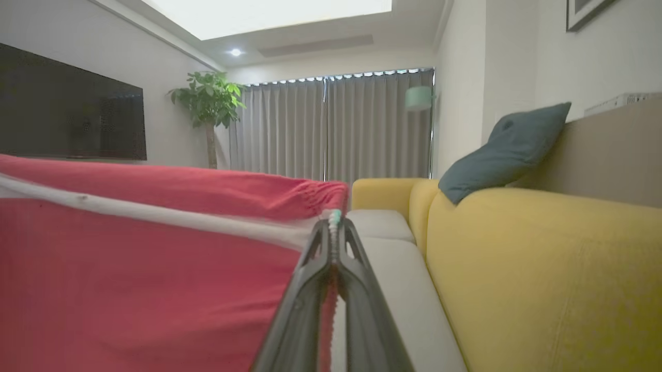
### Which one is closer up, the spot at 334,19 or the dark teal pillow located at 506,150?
The dark teal pillow located at 506,150.

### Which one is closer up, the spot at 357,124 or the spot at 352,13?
The spot at 352,13.

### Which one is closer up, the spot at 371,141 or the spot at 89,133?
The spot at 89,133.

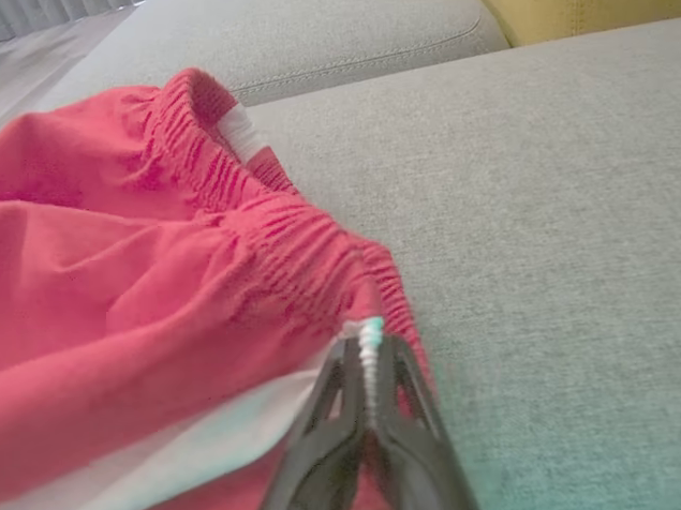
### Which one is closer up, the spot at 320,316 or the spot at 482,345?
The spot at 320,316.

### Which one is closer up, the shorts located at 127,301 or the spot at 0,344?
The shorts located at 127,301.

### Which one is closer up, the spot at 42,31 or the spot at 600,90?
The spot at 600,90.

